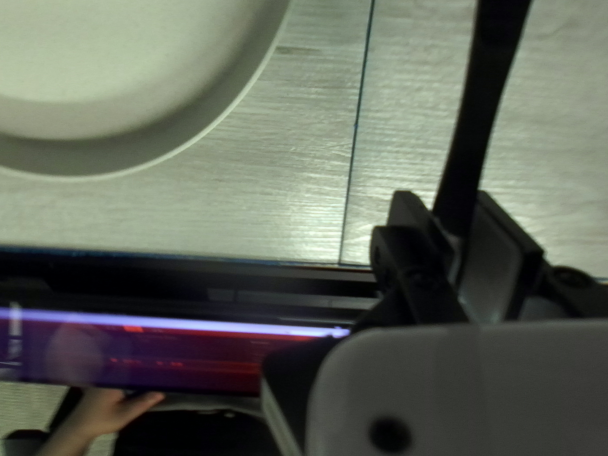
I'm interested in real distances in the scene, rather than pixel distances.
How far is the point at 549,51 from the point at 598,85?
0.03 m

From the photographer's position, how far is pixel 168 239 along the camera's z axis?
281 millimetres

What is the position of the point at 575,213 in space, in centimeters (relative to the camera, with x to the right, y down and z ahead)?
(16.0, -0.9, 28.6)

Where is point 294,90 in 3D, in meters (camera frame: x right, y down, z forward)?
(-0.005, -0.075, 0.248)

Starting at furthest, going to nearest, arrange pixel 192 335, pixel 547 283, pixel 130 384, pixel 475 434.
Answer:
pixel 130 384, pixel 192 335, pixel 547 283, pixel 475 434

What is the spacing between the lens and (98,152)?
0.24 m

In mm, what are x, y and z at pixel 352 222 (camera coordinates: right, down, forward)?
(29, -4, 282)

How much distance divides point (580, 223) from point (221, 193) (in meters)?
0.22

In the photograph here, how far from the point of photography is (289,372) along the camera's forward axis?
102 millimetres

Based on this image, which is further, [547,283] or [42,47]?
[42,47]

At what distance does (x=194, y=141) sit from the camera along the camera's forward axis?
0.756ft

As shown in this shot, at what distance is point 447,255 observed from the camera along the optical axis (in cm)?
12.6

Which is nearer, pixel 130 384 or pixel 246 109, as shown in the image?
pixel 246 109

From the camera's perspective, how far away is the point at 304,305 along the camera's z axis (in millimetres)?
299

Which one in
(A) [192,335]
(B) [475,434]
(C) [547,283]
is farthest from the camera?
(A) [192,335]

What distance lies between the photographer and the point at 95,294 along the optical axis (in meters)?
0.29

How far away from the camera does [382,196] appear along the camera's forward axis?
27.6cm

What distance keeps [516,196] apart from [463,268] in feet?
0.47

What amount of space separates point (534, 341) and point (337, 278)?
216 millimetres

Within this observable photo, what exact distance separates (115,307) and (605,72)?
0.31 meters

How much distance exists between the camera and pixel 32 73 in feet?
0.77

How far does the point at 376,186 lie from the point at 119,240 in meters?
0.16

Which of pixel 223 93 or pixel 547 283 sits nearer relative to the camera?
pixel 547 283
